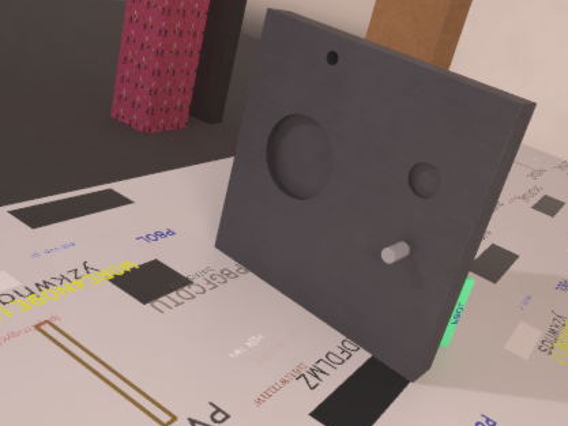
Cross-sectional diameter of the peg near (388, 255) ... 9 millimeters
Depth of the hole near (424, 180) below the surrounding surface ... 4 millimeters
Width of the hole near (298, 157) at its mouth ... 53 millimeters
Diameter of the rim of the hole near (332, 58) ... 8 millimeters
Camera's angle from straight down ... 66°
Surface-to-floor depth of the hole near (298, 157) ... 6 millimeters
